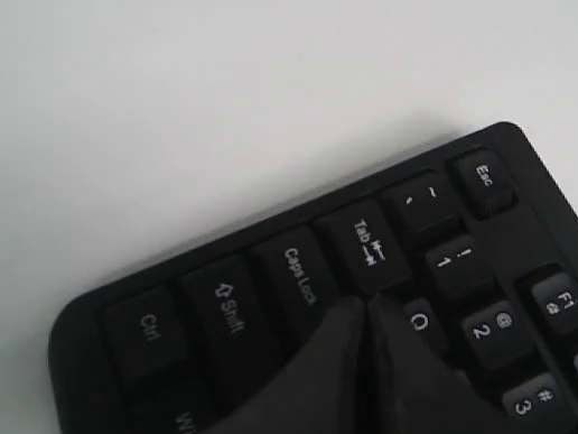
1. how far up or down should you move the gripper, in its own frame, to line up on the keyboard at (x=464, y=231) (millimeters)? Answer in JSON. Use signs: + is up.
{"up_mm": 17}
2. left or right of the jaws: the keyboard
Answer in JSON.
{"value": "right"}
3. Find the distance between the keyboard and the camera. Give it in millimeters. Answer in JSON.
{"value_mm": 148}
